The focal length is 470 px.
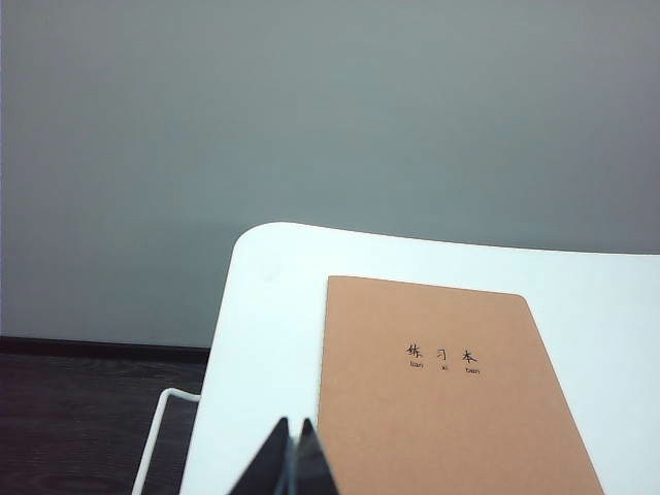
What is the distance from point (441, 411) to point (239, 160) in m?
0.610

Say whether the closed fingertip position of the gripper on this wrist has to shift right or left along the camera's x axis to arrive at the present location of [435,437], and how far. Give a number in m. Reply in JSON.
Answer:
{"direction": "right", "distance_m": 0.073}

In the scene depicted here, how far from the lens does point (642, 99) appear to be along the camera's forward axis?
763 mm

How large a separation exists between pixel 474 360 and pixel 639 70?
633 millimetres

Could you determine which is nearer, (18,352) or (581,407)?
(581,407)

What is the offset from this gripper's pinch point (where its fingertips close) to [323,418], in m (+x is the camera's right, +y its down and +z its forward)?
(-0.001, 0.075, 0.218)

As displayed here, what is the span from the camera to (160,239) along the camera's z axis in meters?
0.927

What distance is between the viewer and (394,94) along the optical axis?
29.41 inches

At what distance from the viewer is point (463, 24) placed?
68.4 cm

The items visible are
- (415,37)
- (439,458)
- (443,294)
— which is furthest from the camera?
(415,37)

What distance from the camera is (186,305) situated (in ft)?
3.448

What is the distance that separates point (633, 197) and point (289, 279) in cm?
76.7

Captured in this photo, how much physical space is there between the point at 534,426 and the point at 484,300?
124mm

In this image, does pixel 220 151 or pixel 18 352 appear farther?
pixel 18 352

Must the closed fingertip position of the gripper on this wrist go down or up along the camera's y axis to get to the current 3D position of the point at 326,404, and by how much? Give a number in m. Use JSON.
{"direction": "down", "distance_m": 0.069}

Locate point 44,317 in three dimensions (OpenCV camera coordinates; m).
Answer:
(-0.668, 0.155, 1.070)

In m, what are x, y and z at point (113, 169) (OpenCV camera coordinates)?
(-0.394, -0.139, 0.824)

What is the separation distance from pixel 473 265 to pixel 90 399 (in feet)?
3.199

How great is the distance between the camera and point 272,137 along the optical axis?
79.0cm

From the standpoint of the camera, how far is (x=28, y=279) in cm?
99.4

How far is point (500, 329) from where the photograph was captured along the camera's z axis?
39.7cm

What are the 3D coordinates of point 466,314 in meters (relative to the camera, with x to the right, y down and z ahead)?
(0.111, 0.057, 0.407)

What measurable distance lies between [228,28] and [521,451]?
0.647 meters

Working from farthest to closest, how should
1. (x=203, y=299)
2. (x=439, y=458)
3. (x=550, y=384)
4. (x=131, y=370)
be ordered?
(x=131, y=370)
(x=203, y=299)
(x=550, y=384)
(x=439, y=458)

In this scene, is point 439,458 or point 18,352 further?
point 18,352

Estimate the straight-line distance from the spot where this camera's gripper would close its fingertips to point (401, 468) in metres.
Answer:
0.224

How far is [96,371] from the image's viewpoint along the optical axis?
44.19 inches
